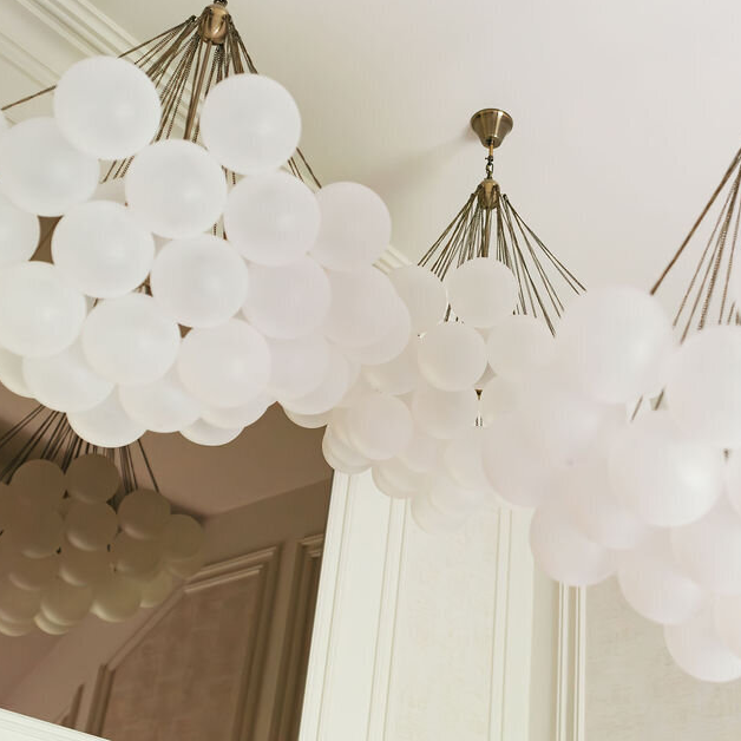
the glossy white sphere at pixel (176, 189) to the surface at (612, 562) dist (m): 0.66
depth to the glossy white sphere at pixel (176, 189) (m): 1.75
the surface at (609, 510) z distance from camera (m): 1.61
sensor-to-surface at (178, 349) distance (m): 1.82
